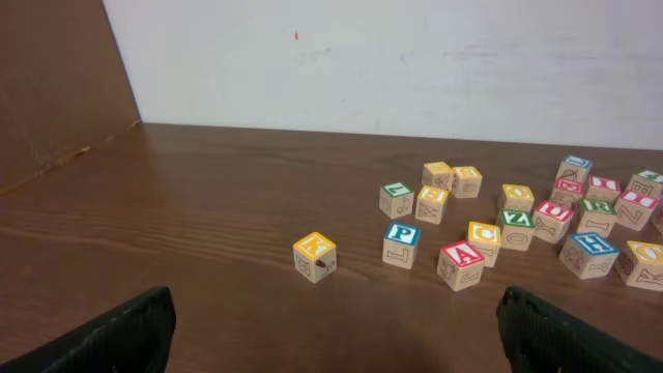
In standard pixel coordinates, does the yellow block at (314, 245) have a smaller x-coordinate than the cube at (587, 255)? Yes.
If the yellow block at (314, 245) started tipping sideways toward the cube at (587, 255), which side of the yellow block at (314, 245), left or right as the camera sees it, would need a brace? Right.
